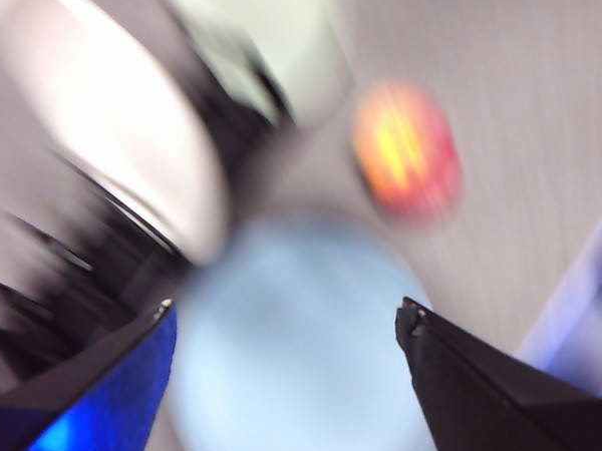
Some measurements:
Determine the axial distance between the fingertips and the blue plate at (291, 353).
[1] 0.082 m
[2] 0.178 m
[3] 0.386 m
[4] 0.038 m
2
